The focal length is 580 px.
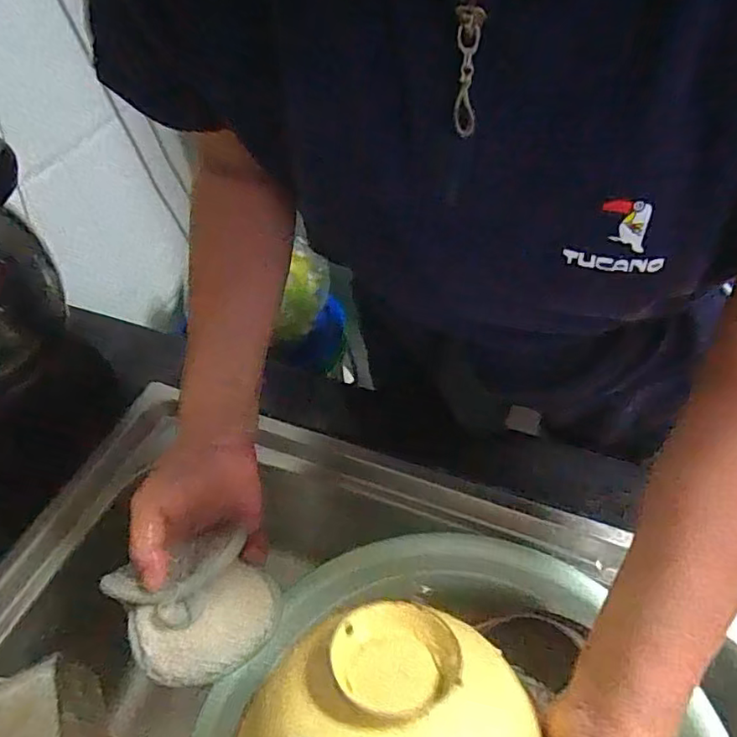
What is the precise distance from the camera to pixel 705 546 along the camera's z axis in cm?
28.0

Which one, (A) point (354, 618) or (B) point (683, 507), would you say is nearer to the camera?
(B) point (683, 507)

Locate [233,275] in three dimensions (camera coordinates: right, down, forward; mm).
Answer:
(-97, -67, 416)

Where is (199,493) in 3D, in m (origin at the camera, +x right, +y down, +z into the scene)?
(-0.116, 0.086, 0.398)

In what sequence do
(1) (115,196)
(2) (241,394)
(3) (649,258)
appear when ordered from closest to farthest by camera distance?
(3) (649,258), (2) (241,394), (1) (115,196)

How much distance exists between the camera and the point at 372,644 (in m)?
0.314

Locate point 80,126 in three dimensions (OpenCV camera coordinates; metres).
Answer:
(-0.376, -0.316, 0.756)

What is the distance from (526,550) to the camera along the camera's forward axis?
45.6 centimetres

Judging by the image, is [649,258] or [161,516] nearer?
[649,258]

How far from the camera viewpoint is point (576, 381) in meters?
0.461

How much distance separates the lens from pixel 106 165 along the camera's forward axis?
2.645 ft

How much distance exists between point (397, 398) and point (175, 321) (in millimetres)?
584

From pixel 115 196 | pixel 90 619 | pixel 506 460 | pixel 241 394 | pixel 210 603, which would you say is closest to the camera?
pixel 210 603

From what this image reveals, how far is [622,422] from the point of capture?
54.4cm

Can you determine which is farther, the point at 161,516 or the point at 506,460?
the point at 506,460

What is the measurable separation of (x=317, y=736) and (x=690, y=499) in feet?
0.723

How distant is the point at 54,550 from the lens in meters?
0.488

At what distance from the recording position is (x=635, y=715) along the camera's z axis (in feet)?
0.902

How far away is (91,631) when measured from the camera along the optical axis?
1.759ft

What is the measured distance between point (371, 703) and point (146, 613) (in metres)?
0.161

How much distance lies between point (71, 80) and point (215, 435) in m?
0.586

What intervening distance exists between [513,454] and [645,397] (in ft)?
0.392

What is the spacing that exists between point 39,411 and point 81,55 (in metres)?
0.484
